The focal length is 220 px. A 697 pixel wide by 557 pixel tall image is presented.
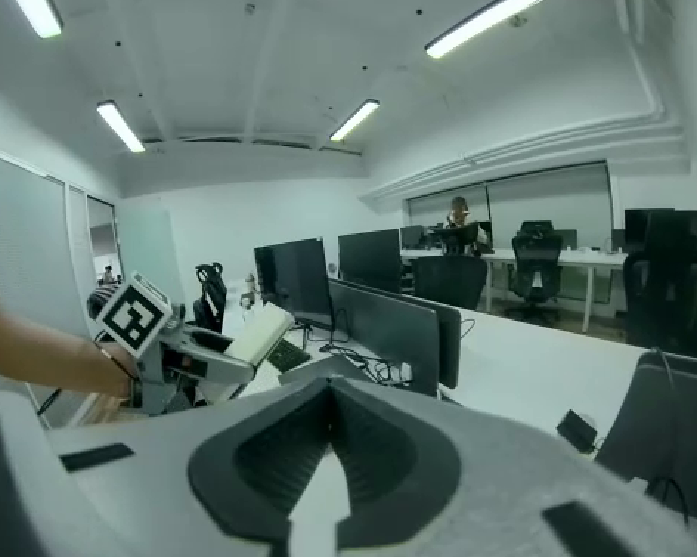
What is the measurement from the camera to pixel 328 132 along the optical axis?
13.234 feet

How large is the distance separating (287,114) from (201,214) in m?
2.437

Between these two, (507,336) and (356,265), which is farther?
(356,265)

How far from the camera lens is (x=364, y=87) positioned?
2775 mm

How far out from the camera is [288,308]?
3.577ft

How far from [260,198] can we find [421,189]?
126.07 inches

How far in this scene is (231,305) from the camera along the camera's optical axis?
1.892 m

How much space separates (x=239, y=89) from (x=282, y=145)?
1.817 metres

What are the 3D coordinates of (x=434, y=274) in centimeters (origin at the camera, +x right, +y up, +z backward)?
(58.5, 2.8, -147.1)

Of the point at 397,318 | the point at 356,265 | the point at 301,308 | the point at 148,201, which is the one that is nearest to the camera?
the point at 397,318

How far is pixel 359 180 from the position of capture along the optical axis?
16.852 ft

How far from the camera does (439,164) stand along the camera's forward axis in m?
2.976

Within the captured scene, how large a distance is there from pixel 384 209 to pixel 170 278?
4.722 metres

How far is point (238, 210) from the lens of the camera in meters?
3.878

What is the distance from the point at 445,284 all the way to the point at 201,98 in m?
4.031

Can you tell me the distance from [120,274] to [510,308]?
606.3cm

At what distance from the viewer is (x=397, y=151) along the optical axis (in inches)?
165.30

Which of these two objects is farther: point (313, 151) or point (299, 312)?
point (313, 151)

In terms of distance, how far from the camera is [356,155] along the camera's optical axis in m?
5.093

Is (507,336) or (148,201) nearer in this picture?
(507,336)

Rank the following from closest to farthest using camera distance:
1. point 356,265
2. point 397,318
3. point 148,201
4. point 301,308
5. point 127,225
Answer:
point 397,318, point 301,308, point 356,265, point 127,225, point 148,201

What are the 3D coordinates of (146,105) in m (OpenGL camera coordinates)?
(-2.956, 2.584, -1.992)

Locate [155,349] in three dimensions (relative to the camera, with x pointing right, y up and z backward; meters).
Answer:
(-0.206, -0.080, -0.186)
